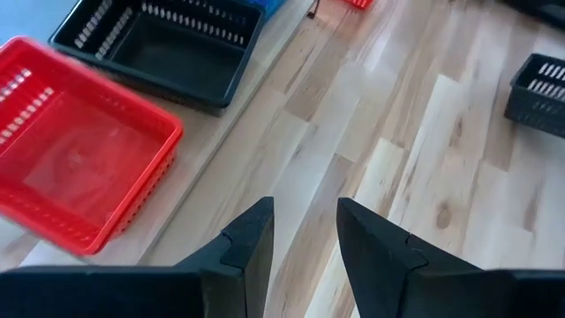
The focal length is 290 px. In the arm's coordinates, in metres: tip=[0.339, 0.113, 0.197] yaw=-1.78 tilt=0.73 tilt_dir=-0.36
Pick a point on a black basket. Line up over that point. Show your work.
Black basket: pixel (536, 101)
Where the gripper would land: (269, 250)
Error right in the picture ≈ 0.345 m
Error up in the picture ≈ 0.185 m
Picture right, in the arm's axes = (cos(yaw), sin(yaw)) = (cos(-1.78), sin(-1.78)) = (-0.208, -0.978)
Picture up, in the arm's axes = (-sin(yaw), cos(yaw)) = (0.978, -0.208)
Move = error right * picture right + error up * picture up = 0.345 * (-0.208, -0.978) + 0.185 * (0.978, -0.208) = (0.109, -0.376) m
New position = tip + move = (0.339, 0.113) + (0.109, -0.376) = (0.448, -0.263) m
Distance to move = sqrt(0.109^2 + (-0.376)^2) = 0.391 m
Lined up already (within 0.02 m)? 0.391 >= 0.02, so no
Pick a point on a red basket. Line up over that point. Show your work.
Red basket: pixel (89, 140)
Where the gripper would land: (269, 250)
Error right in the picture ≈ -0.175 m
Error up in the picture ≈ 0.093 m
Picture right, in the arm's axes = (cos(yaw), sin(yaw)) = (cos(-1.78), sin(-1.78)) = (-0.208, -0.978)
Picture up, in the arm's axes = (-sin(yaw), cos(yaw)) = (0.978, -0.208)
Move = error right * picture right + error up * picture up = -0.175 * (-0.208, -0.978) + 0.093 * (0.978, -0.208) = (0.127, 0.152) m
New position = tip + move = (0.339, 0.113) + (0.127, 0.152) = (0.466, 0.265) m
Distance to move = sqrt(0.127^2 + 0.152^2) = 0.198 m
Lined up already (within 0.02 m)? 0.198 >= 0.02, so no
